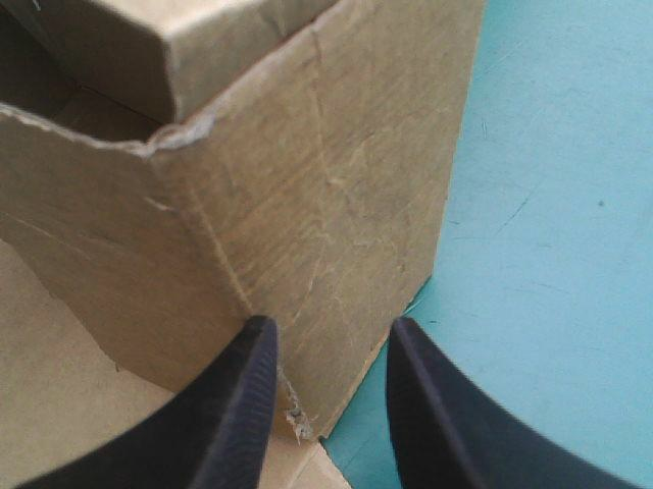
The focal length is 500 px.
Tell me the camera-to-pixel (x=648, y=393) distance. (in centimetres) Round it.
21 cm
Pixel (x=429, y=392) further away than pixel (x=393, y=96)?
no
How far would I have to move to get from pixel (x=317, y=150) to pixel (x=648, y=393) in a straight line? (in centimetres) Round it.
19 cm
